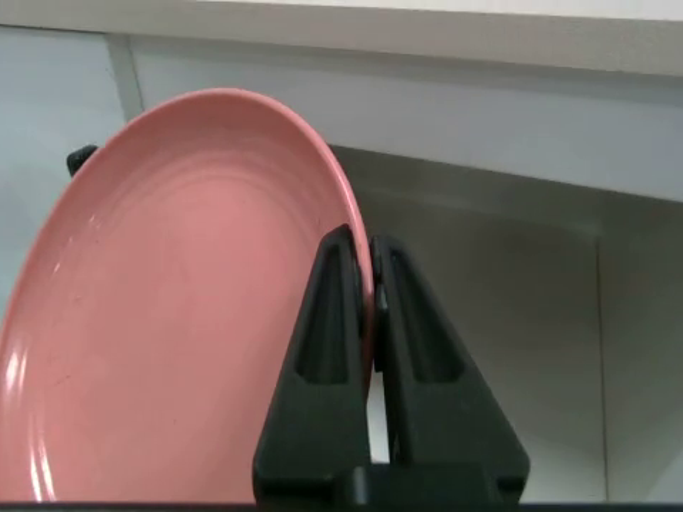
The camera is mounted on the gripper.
Question: I'd like the distance from the camera to point (x=120, y=361).
[A] 10.5 cm
[B] 16.4 cm
Answer: B

Question: I'd like the distance from the camera to point (x=59, y=73).
[A] 28.9 cm
[B] 18.2 cm
Answer: A

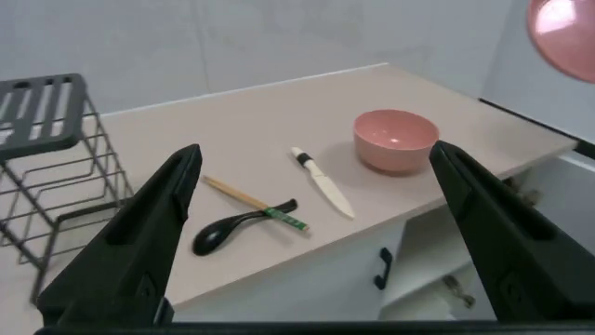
Question: I'd like the distance from the camera to point (x=396, y=286).
[A] 35.2 cm
[B] 76.4 cm
Answer: B

Question: I'd like the distance from the camera to point (x=366, y=262).
[A] 231.1 cm
[B] 52.1 cm
[C] 109.7 cm
Answer: B

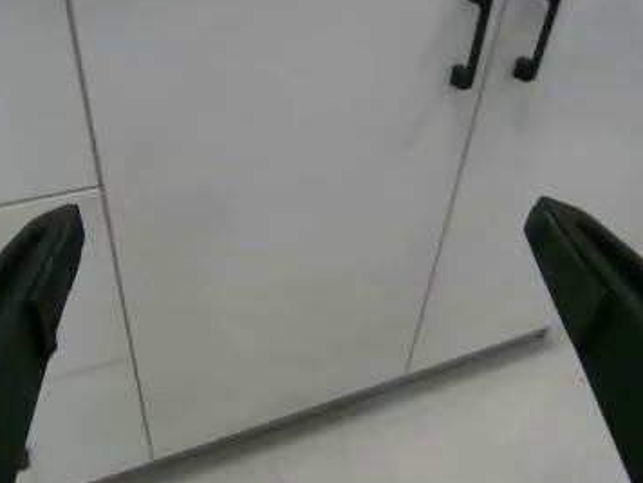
Question: I'd like the distance from the camera to point (x=2, y=78).
[A] 41.3 cm
[B] 9.4 cm
[C] 15.4 cm
[D] 25.2 cm
Answer: A

Question: I'd like the distance from the camera to point (x=190, y=210).
[A] 89.1 cm
[B] 55.1 cm
Answer: B

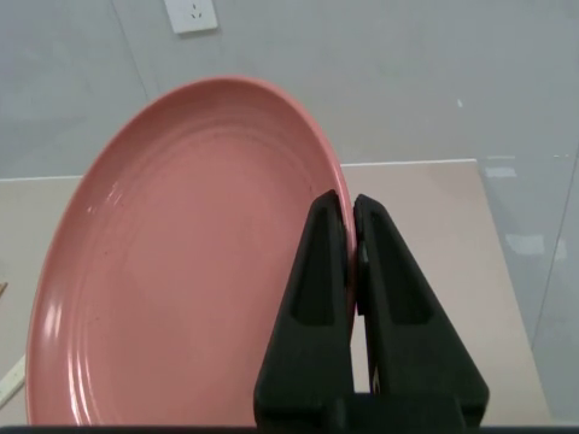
Question: I'd like the distance from the camera to point (x=513, y=224).
[A] 74.1 cm
[B] 119.4 cm
Answer: A

Question: I'd like the distance from the camera to point (x=334, y=281).
[A] 16.5 cm
[B] 8.6 cm
[C] 60.6 cm
[D] 31.6 cm
Answer: B

